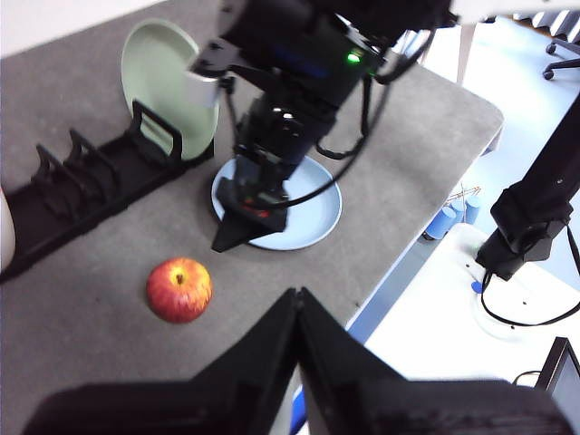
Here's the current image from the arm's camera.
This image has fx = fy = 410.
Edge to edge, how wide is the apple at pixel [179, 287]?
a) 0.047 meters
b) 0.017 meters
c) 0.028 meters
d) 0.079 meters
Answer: d
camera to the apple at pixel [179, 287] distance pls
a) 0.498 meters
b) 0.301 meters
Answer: a
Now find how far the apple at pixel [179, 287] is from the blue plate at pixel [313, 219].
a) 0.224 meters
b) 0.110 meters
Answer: a
